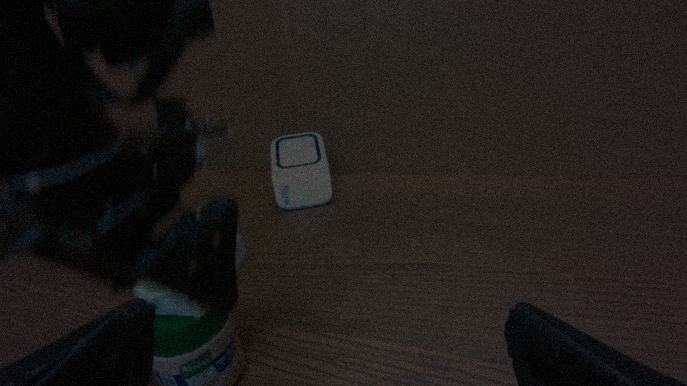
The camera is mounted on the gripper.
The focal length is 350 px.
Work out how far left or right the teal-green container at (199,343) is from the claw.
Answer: left by 10.2 centimeters
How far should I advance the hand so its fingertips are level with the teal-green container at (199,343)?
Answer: approx. 10.8 centimeters
